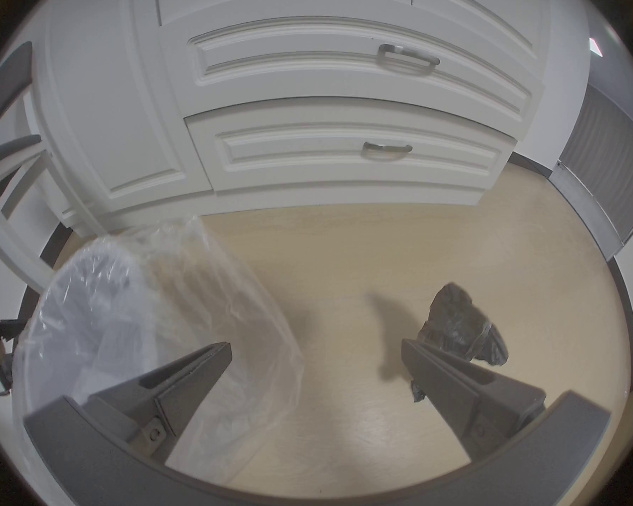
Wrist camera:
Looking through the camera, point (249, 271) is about 359 millimetres away.
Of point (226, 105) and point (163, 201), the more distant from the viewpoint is point (163, 201).
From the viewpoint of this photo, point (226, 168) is 354 millimetres away.
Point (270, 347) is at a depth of 275 millimetres.
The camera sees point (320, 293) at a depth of 333 millimetres.
